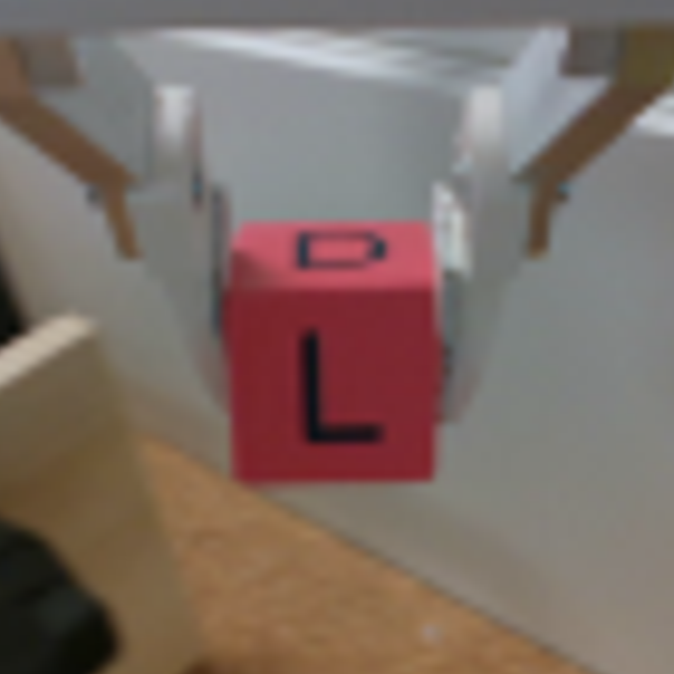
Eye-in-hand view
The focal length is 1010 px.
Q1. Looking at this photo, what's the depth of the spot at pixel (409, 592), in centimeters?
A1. About 45.0 centimeters.

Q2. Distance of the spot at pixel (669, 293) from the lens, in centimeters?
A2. About 28.1 centimeters.

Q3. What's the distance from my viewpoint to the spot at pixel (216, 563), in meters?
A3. About 0.480 meters.

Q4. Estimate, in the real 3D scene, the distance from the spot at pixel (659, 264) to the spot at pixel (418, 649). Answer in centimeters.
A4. About 21.6 centimeters.

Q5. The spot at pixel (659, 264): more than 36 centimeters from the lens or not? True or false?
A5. False.

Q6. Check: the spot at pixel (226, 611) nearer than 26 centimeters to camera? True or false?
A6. False.

